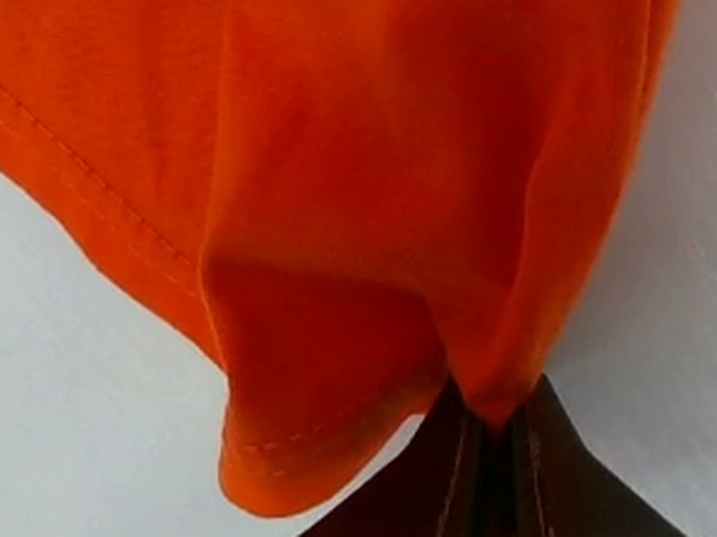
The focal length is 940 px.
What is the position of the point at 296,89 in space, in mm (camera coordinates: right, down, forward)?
(-8, -25, 134)

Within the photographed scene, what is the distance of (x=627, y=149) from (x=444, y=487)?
5.0cm

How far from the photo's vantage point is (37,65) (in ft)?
0.523

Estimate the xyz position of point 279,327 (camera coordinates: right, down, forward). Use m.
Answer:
(-0.012, 0.009, 0.149)

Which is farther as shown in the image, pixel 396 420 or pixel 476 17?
pixel 396 420

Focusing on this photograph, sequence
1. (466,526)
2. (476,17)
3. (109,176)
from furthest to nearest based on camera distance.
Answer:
(109,176) > (476,17) > (466,526)

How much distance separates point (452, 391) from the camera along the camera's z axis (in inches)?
5.19

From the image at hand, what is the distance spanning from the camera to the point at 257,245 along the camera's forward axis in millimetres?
143

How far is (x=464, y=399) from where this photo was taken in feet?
0.421

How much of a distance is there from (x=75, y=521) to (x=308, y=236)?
111 mm

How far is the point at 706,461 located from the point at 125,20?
0.112m

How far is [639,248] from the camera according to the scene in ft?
0.428

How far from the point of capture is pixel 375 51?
0.126 metres

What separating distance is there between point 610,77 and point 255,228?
0.188ft

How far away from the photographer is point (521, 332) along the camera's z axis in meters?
0.129

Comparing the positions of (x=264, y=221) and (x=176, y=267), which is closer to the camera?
(x=264, y=221)

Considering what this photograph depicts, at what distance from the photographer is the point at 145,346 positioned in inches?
7.13

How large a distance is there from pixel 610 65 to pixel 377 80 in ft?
0.104

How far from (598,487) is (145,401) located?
0.378 ft

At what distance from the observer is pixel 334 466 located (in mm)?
156

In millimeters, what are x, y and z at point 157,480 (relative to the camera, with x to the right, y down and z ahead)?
(-40, 43, 198)

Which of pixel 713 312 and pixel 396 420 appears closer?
pixel 713 312

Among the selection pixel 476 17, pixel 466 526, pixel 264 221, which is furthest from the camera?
pixel 264 221
